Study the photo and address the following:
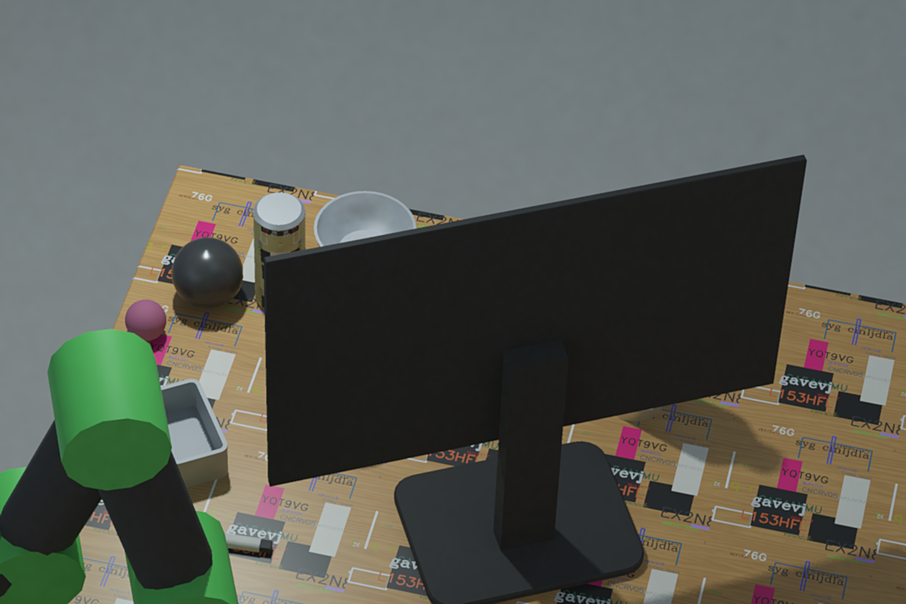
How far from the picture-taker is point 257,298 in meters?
3.561

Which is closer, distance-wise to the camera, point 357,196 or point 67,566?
point 67,566

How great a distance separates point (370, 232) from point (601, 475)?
40.8cm

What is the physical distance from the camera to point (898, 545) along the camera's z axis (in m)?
3.382

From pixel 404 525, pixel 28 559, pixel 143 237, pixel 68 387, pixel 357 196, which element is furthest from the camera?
pixel 143 237

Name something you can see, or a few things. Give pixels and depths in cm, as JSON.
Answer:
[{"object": "tray", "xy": [195, 433], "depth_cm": 344.9}, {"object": "ball", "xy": [146, 319], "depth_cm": 350.3}]

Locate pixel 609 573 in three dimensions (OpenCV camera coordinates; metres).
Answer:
(0.152, 0.265, 3.338)

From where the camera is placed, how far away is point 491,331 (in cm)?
314.4

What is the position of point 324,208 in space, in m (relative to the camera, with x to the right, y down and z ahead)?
(-0.136, -0.099, 3.616)

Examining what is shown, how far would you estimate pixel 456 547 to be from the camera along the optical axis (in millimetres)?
3353

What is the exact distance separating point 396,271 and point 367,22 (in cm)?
191.3

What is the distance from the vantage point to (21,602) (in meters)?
3.200

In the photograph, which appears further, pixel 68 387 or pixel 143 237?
pixel 143 237

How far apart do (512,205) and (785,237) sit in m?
1.540

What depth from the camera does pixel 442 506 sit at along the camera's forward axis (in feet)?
11.110

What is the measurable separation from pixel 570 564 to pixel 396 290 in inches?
16.52

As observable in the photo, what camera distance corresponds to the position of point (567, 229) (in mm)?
3069

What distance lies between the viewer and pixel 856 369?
3.535 metres
